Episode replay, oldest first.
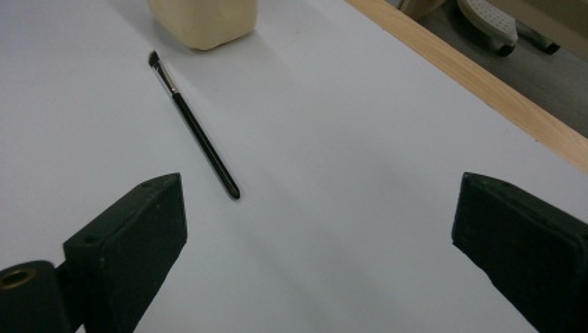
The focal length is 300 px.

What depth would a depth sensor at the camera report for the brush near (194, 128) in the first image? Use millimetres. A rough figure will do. 226 mm
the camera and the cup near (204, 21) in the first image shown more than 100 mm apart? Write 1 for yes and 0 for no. 1
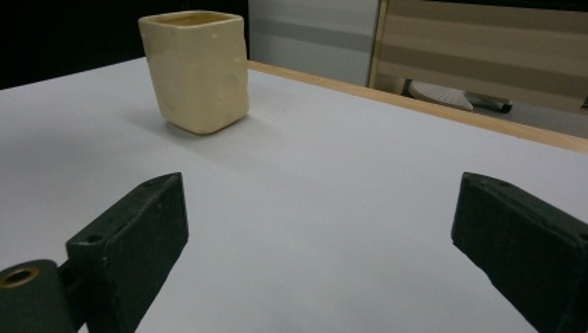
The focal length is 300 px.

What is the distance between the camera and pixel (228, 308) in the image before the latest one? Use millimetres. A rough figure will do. 171 mm
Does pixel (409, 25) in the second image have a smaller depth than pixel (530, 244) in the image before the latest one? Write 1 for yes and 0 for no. 0
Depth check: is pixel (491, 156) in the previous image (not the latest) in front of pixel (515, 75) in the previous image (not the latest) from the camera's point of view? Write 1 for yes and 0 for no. 1
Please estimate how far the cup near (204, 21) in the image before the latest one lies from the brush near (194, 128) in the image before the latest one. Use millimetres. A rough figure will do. 93 mm
